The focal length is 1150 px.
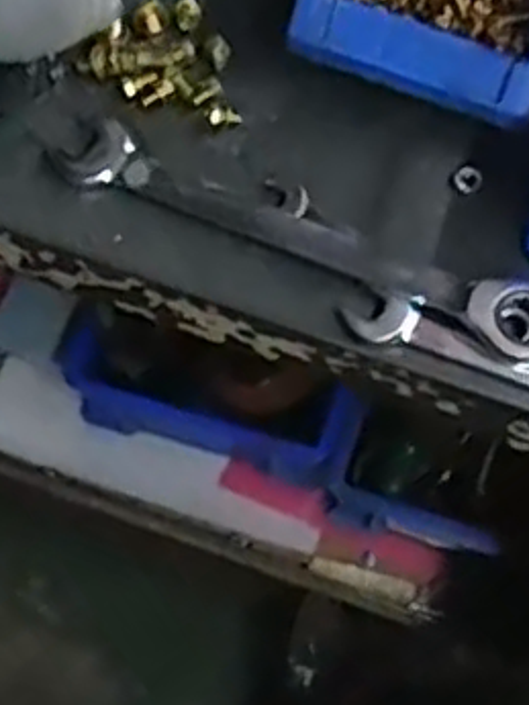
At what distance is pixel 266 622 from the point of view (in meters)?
1.115

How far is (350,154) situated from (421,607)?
43.6 centimetres

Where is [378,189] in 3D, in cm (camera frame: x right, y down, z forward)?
(5.1, -7.3, 51.6)

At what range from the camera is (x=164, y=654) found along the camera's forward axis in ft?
3.754

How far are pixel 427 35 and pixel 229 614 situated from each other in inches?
29.57

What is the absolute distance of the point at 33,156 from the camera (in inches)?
20.47

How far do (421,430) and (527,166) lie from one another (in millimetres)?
345

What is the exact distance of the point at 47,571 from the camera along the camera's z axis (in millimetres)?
1162

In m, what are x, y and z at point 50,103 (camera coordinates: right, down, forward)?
(-0.097, -0.113, 0.524)

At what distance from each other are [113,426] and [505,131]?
0.462 m

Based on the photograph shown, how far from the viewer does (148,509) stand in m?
0.871

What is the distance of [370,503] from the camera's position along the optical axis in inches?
31.80

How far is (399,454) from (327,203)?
345 millimetres

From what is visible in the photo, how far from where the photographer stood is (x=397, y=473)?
2.683ft

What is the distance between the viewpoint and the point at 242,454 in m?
0.882

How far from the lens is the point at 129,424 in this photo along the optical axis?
0.890m

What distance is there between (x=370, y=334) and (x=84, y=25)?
0.169 meters

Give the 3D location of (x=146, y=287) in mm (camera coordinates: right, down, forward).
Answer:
(-50, -27, 488)
